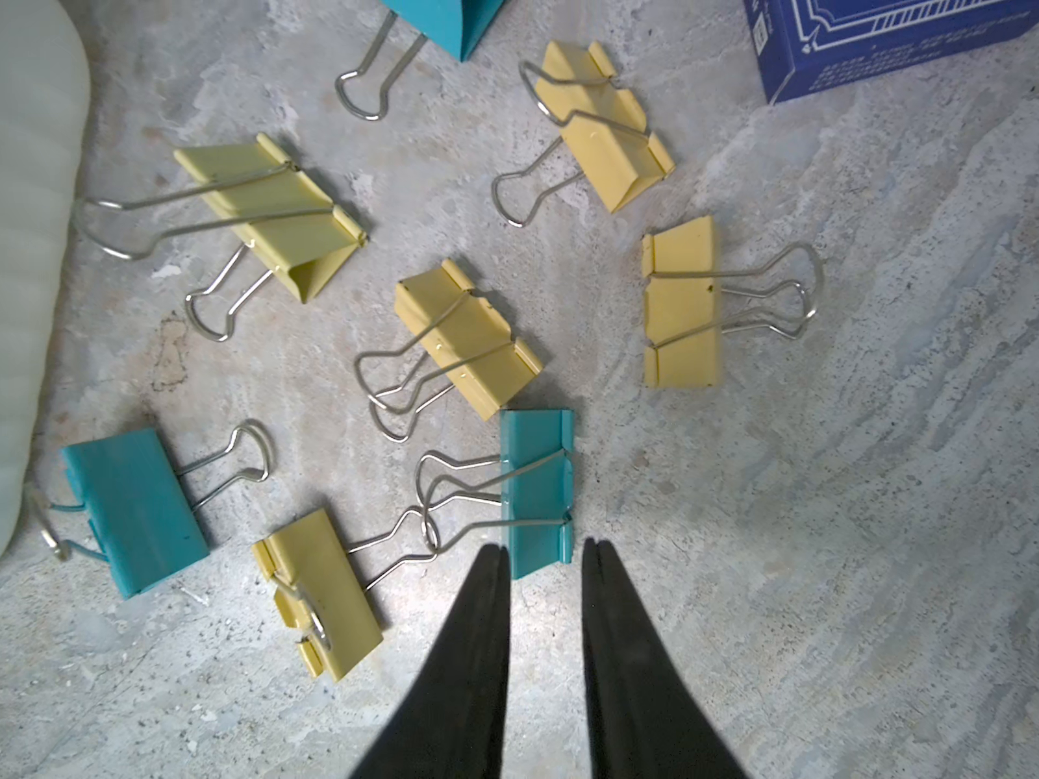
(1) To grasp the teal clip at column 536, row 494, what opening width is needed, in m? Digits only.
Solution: 0.027
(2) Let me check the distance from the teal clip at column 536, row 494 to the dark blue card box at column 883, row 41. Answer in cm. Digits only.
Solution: 18.4
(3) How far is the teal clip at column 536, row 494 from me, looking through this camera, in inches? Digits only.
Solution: 6.0
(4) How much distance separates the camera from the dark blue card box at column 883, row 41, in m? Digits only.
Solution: 0.146
